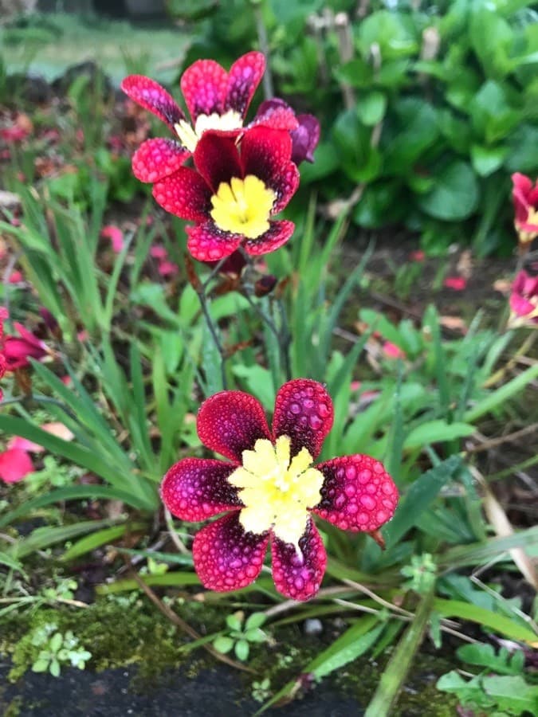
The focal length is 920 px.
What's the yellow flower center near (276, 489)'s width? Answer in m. The physical width of the yellow flower center near (276, 489) comes out to 0.024m.
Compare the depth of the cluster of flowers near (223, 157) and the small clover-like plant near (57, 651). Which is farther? Out of the cluster of flowers near (223, 157) and the small clover-like plant near (57, 651), the one further from the camera is the small clover-like plant.
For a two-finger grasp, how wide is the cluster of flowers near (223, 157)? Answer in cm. A gripper closing on the cluster of flowers near (223, 157) needs an opening of about 5.0cm.
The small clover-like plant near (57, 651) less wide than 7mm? no
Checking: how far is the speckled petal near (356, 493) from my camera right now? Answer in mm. The speckled petal near (356, 493) is at a depth of 203mm.
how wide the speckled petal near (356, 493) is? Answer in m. A gripper closing on the speckled petal near (356, 493) needs an opening of about 0.017m.
